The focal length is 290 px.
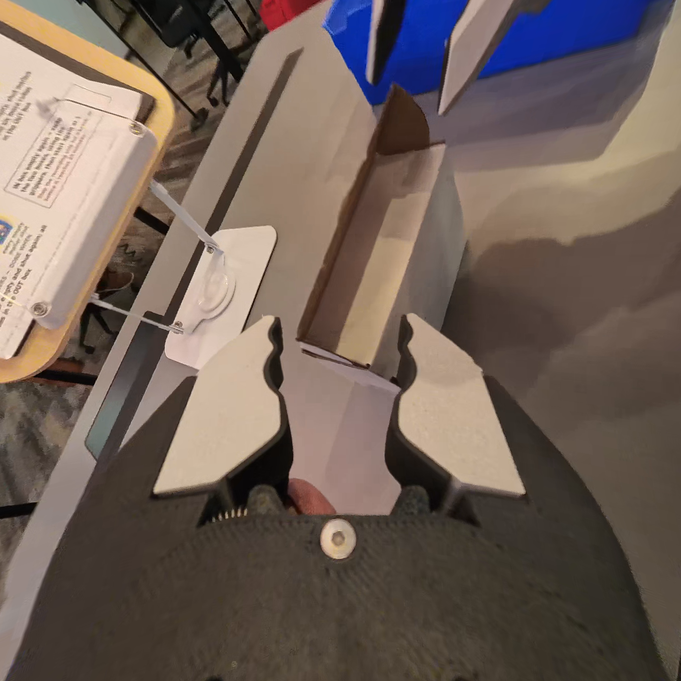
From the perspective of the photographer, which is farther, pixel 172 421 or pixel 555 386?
pixel 555 386

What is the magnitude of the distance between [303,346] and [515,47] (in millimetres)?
360

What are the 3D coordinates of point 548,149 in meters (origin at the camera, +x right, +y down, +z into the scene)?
(0.183, -0.168, 0.252)

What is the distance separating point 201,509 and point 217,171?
668 mm

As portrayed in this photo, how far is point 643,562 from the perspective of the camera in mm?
156

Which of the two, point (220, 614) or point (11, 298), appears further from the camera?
point (11, 298)

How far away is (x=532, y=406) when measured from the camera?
0.201 metres

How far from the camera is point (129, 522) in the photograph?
5.4cm

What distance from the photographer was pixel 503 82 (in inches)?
11.67

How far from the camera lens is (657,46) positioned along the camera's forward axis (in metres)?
0.233

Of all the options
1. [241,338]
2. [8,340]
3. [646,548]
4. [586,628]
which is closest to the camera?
[586,628]

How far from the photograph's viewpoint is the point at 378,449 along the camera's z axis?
0.804 ft

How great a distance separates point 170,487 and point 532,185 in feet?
1.063

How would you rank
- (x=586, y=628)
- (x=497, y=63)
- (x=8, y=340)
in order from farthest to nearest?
(x=497, y=63), (x=8, y=340), (x=586, y=628)

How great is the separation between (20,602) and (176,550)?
0.728m

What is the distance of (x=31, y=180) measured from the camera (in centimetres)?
26.5

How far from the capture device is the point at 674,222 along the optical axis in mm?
193

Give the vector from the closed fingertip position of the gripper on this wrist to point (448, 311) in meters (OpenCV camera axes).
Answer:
(0.095, -0.015, 0.109)

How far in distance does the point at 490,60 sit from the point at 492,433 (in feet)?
1.308

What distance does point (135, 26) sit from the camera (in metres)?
4.587

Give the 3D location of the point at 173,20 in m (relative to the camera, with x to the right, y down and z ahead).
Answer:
(-1.161, -2.224, 1.983)

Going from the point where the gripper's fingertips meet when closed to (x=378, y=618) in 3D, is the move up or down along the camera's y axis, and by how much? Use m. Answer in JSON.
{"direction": "down", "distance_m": 0.050}

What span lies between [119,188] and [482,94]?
0.383m

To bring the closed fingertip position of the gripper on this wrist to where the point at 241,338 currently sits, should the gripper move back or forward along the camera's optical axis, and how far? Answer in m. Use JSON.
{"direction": "back", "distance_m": 0.035}

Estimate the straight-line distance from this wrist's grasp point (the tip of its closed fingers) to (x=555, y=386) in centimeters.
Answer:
16.5

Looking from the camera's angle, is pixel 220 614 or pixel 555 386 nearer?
pixel 220 614

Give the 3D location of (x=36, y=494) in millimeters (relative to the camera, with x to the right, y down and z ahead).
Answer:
(-2137, 1083, 2007)
